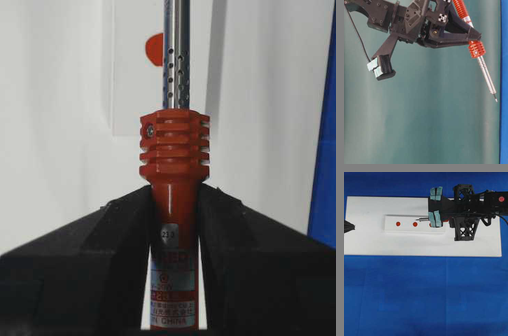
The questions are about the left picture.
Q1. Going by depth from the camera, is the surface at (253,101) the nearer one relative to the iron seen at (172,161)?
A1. no

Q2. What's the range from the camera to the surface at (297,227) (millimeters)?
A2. 321 millimeters

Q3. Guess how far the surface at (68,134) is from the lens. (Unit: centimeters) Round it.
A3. 27 centimeters

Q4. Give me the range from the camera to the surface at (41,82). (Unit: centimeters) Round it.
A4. 26 centimeters

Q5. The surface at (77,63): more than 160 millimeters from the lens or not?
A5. yes

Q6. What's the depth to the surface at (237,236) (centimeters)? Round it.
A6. 9 centimeters

